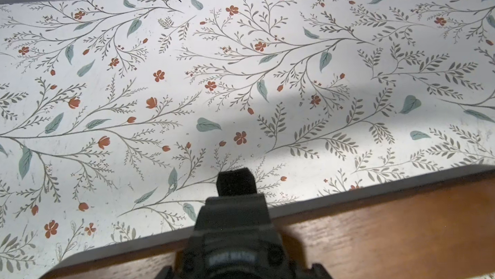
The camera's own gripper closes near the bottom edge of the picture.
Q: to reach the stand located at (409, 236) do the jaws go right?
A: Yes
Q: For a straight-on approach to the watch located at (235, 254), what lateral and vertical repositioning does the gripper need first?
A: Left: 0.1 cm; up: 2.7 cm
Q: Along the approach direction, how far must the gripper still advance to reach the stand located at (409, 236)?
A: Approximately 1.0 cm
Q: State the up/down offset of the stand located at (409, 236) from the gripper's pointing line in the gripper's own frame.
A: Up: 1.0 cm
